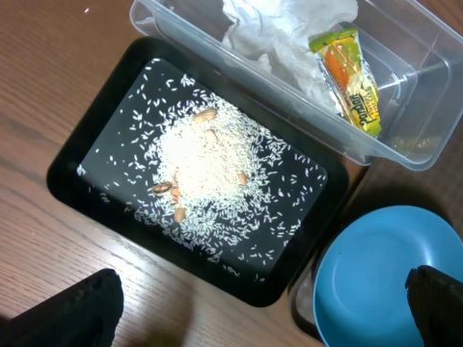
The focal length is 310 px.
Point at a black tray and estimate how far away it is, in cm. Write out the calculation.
Location: (70, 188)
Endpoints: (90, 106), (318, 239)
Size in the image = √((318 − 90)² + (239 − 106)²) = 264 px
Physical size ≈ 29.8 cm
Depth = focal length × physical size ÷ size in the image = 310 × 29.8 ÷ 264 = 35.0 cm
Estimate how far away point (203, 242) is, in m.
0.365
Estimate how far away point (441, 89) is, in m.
0.335
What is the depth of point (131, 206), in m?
0.348
